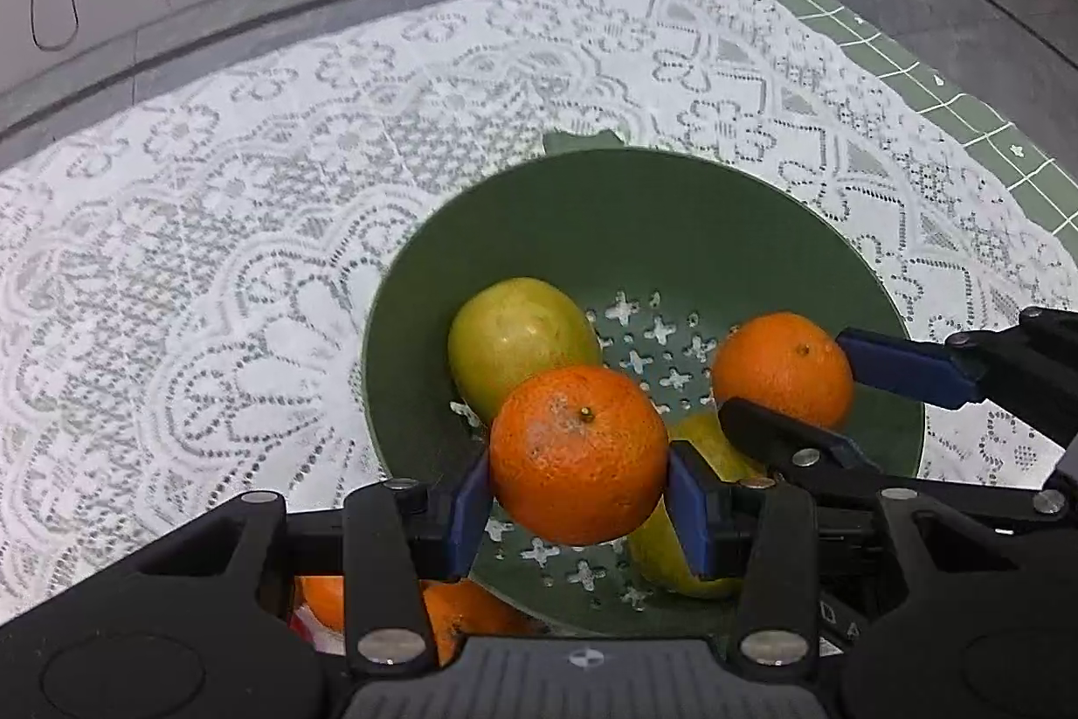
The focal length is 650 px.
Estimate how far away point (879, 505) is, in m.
0.093
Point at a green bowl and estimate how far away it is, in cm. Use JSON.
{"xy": [671, 249], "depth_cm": 29.3}
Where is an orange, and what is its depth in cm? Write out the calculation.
Pixel: (579, 445)
Edges: (578, 366), (578, 544)
Span in pixels = 544 - 366 = 178 px
Real span ≈ 3.8 cm
Depth = focal length * real span / span in pixels = 650 * 3.8 / 178 = 13.9 cm
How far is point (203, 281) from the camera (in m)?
0.311
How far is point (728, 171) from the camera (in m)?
0.267
